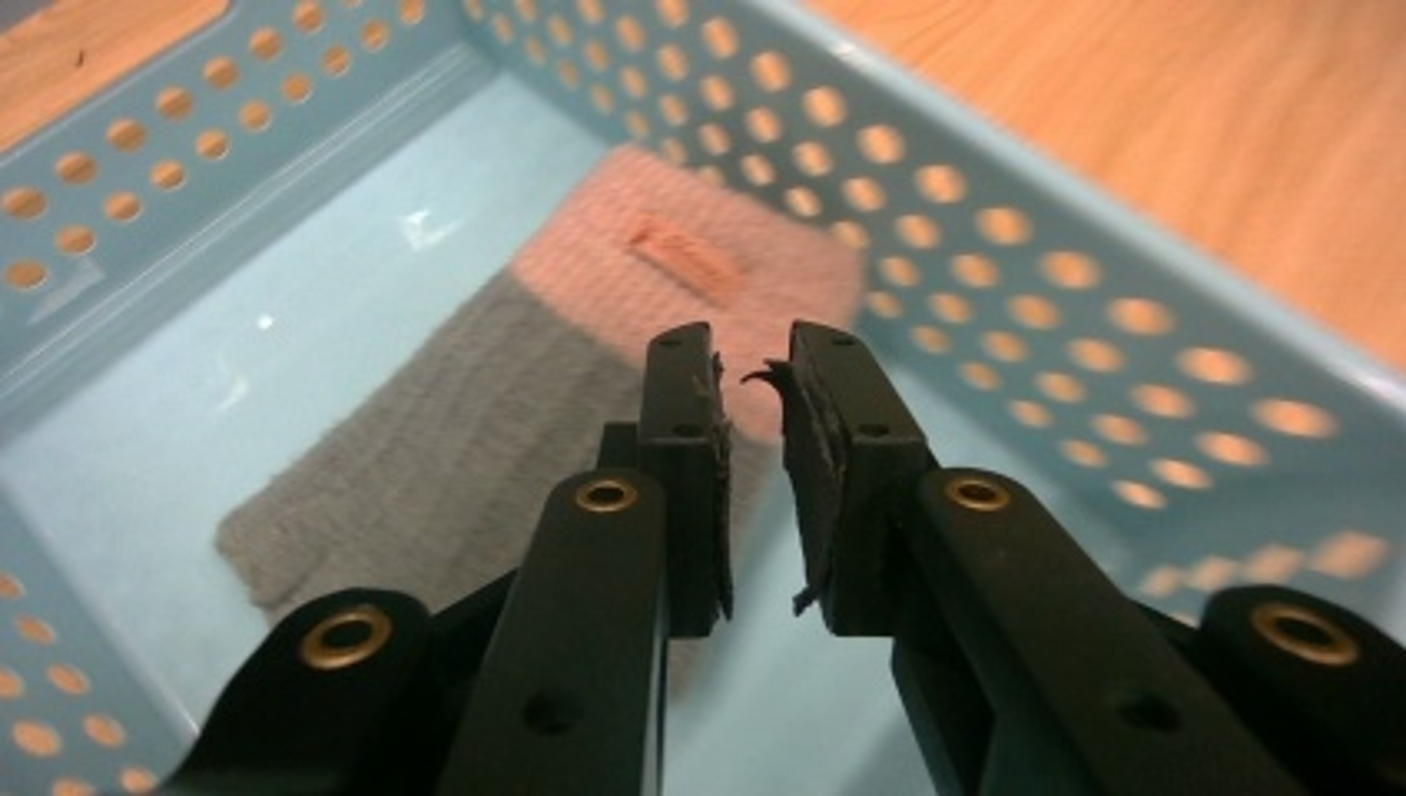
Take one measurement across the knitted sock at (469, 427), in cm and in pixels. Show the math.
Physical size ≈ 16.4 cm
Endpoints: (250, 588), (767, 211)
Apparent size = √((767 − 250)² + (588 − 211)²) = 640 px
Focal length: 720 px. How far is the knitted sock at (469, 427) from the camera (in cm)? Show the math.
Depth = focal length × physical size / apparent size = 720 × 16.4 / 640 = 18.4 cm
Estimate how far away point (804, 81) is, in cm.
15.2
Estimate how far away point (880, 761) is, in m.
0.168
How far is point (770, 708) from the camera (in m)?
0.173
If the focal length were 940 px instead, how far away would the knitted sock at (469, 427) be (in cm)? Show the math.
Depth = focal length × physical size / apparent size = 940 × 16.4 / 640 = 24.1 cm
